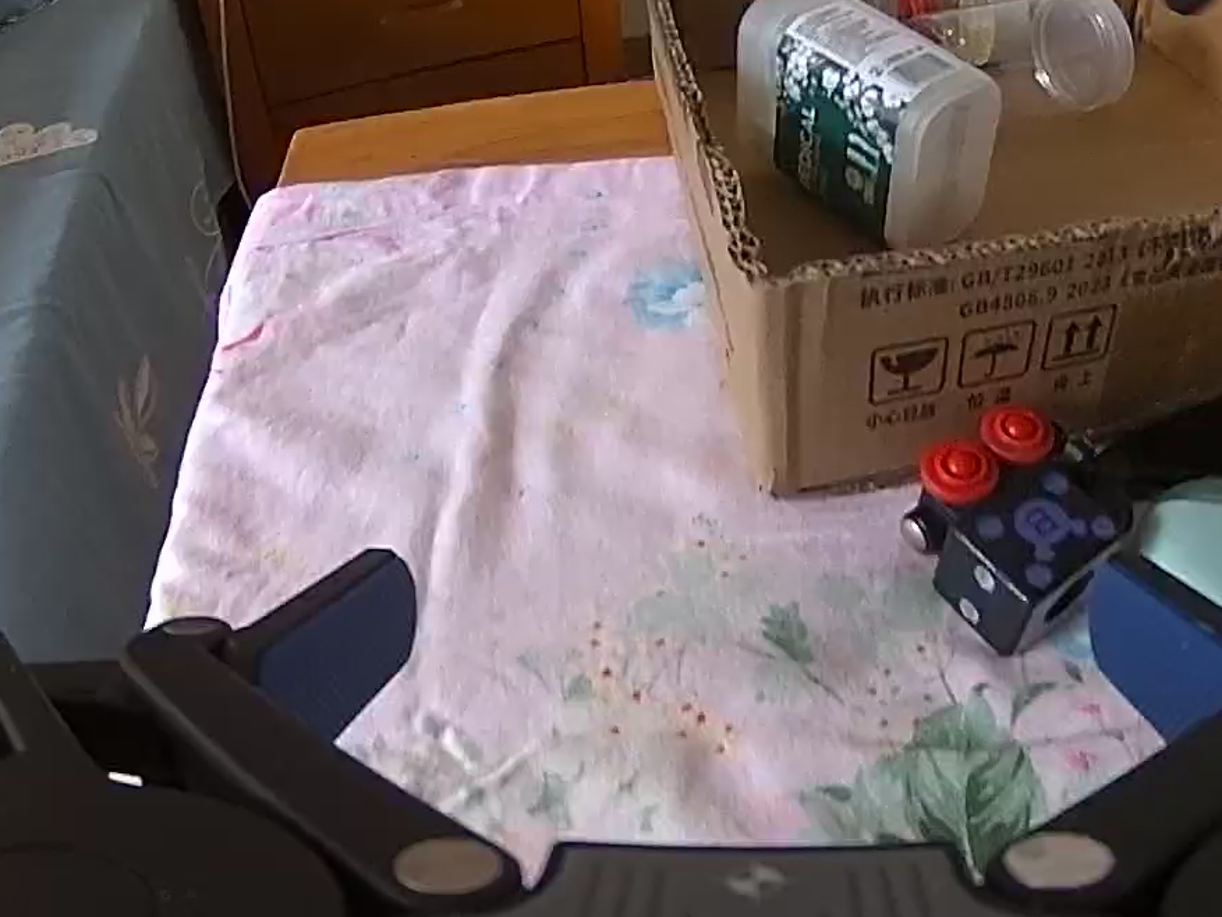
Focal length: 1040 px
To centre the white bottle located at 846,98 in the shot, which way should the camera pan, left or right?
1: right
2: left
1
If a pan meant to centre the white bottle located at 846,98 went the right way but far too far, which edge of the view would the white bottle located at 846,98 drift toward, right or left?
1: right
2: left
2
